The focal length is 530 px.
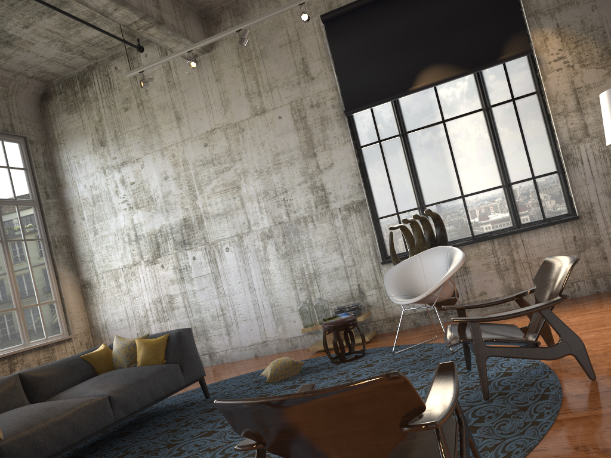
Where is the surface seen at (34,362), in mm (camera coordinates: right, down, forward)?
(-4033, 1738, 7865)

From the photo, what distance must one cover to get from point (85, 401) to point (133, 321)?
447 centimetres

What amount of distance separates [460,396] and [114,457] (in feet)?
9.41

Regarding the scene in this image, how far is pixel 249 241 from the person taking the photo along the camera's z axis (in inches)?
314

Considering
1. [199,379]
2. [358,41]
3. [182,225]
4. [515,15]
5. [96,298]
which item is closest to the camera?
[199,379]

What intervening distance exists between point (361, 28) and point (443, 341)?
4.31 metres

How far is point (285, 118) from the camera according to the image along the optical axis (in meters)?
7.68

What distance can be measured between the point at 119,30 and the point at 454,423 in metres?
7.76

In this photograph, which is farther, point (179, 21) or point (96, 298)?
point (96, 298)

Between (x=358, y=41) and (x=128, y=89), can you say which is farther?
(x=128, y=89)

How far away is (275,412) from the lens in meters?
1.83

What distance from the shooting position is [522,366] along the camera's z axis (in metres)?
4.16

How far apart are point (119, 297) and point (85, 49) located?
398cm

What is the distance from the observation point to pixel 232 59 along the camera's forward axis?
7.92 m

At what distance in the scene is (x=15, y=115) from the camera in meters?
8.64

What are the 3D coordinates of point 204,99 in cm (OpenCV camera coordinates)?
(-155, -225, 811)

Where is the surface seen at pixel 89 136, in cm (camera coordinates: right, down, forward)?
(-362, -184, 885)

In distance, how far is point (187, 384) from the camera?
219 inches

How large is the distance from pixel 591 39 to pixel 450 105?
1767 millimetres

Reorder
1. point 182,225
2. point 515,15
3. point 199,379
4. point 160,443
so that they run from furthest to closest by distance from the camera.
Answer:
point 182,225
point 515,15
point 199,379
point 160,443

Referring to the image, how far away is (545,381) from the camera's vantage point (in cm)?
366

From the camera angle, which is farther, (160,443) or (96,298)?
(96,298)

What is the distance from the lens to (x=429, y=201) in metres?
7.17
